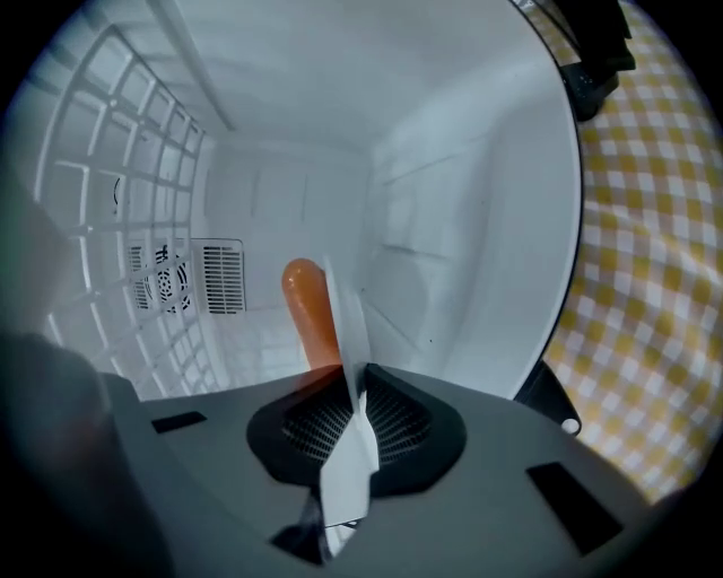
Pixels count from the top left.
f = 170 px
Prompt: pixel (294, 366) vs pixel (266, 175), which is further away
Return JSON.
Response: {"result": "pixel (294, 366)"}

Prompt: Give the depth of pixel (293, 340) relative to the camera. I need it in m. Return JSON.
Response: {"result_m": 0.214}

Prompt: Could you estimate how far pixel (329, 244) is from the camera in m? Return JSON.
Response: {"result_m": 0.193}

